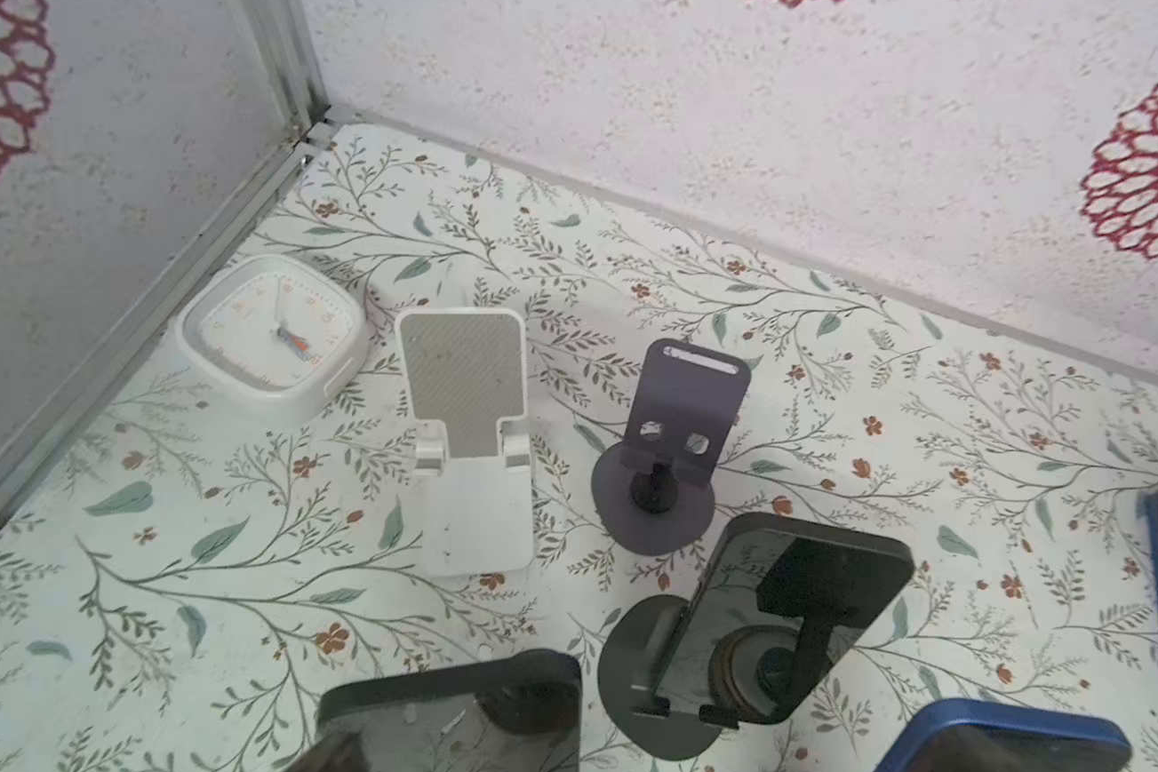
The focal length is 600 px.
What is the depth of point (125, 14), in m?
0.404
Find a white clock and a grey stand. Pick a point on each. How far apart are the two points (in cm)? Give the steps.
White clock: pixel (272, 330), depth: about 38.3 cm
Grey stand: pixel (674, 736), depth: about 33.9 cm
Gap across the image: about 34.1 cm
Depth gap = 38.3 - 33.9 = 4.4 cm
Total distance = sqrt(gap across the image^2 + depth gap^2) = sqrt(34.1^2 + 4.4^2) = 34.4 cm
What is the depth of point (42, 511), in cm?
33.8
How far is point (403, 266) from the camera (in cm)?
46.6
